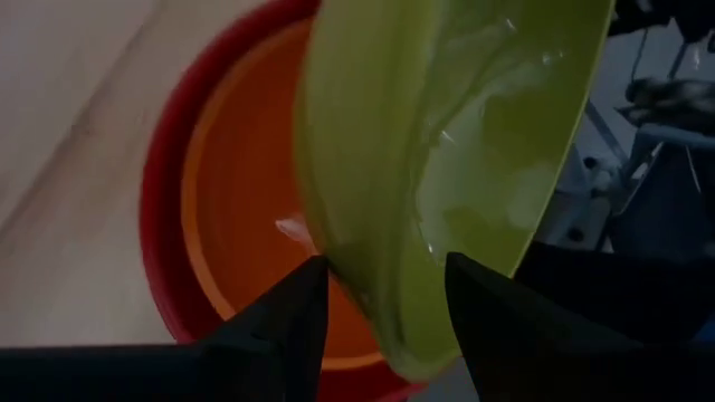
Q1. Looking at this frame, how far are the fingertips from the orange bowl near (254, 161) (inches)?
A1. 5.7 inches

